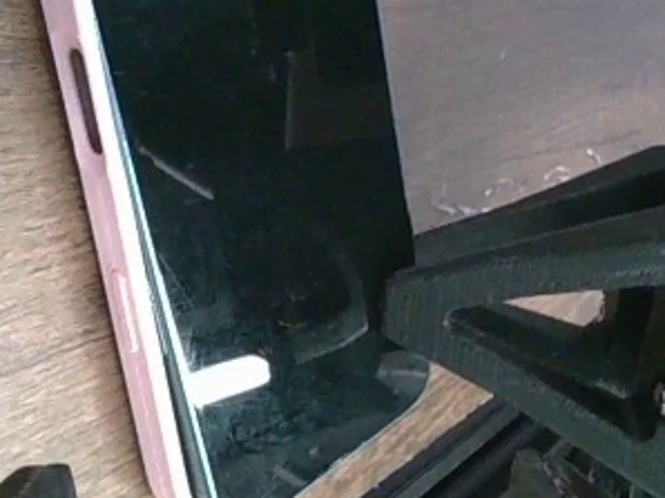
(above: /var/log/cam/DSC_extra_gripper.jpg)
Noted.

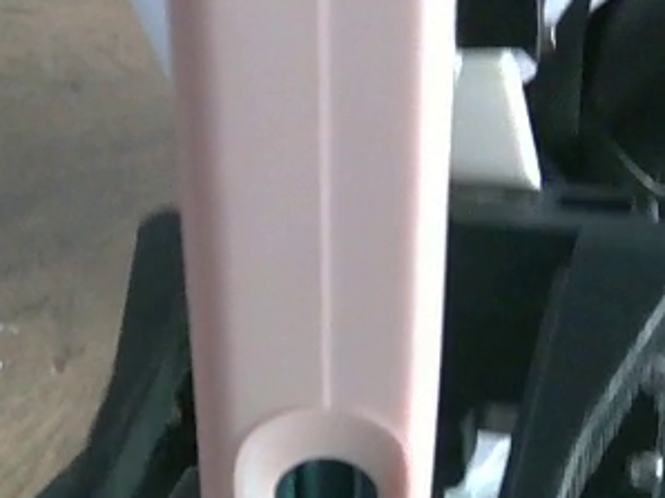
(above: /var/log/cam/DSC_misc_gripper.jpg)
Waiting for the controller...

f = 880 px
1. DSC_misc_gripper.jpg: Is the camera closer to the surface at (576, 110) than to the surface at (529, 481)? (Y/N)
N
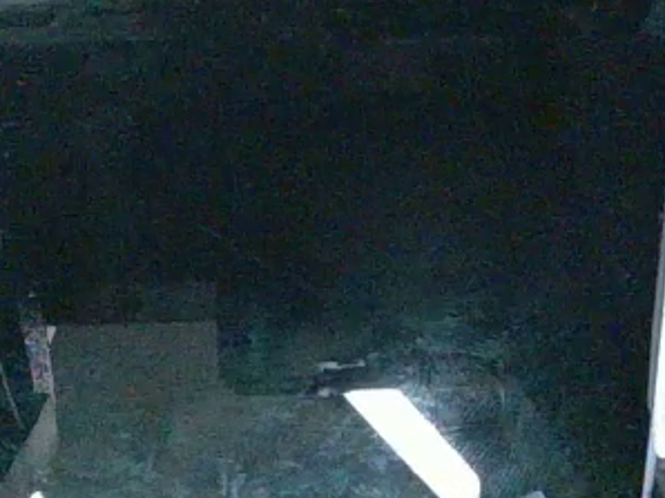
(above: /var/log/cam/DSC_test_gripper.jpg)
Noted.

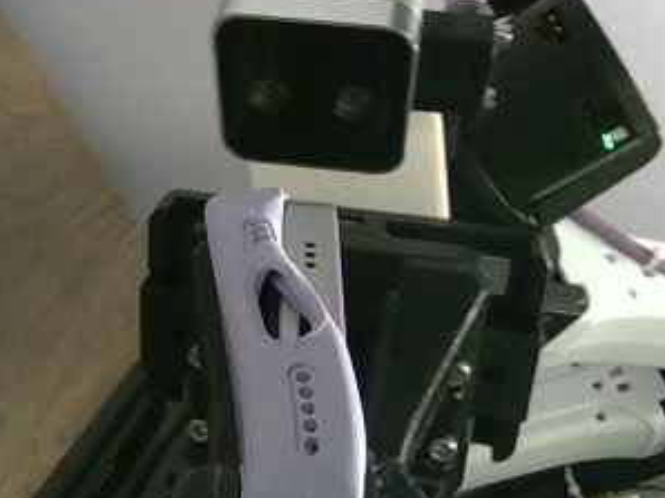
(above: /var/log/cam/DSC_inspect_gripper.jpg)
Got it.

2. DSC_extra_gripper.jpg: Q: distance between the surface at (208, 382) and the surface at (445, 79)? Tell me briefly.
Somewhere around 12.7 centimetres.
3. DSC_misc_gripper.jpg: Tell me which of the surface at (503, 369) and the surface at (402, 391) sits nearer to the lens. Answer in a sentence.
That's the surface at (402, 391).
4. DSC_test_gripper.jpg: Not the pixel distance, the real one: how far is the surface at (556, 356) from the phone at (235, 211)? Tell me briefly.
approx 3.2 centimetres
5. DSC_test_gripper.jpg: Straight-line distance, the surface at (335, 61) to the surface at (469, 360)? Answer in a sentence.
The distance is about 3.0 centimetres.
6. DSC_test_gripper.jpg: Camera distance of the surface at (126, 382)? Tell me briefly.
7.8 centimetres from the camera.
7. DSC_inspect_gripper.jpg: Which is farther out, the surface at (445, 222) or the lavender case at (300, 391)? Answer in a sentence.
The surface at (445, 222) lies farther out.
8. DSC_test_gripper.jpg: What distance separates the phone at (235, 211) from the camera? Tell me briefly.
Around 7.1 centimetres.
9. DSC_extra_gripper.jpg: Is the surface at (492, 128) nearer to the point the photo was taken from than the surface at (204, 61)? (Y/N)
N
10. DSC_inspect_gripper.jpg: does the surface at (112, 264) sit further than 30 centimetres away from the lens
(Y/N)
Y
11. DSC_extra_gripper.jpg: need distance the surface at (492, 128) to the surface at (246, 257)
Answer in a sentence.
My estimate is 13.7 centimetres.
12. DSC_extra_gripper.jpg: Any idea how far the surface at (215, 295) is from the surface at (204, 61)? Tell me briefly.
Estimated: 4.6 centimetres.
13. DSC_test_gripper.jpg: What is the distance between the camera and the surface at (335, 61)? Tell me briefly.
Roughly 6.6 centimetres from the viewpoint.
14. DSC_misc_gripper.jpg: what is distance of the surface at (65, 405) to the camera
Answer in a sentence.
It's 45.2 centimetres away.
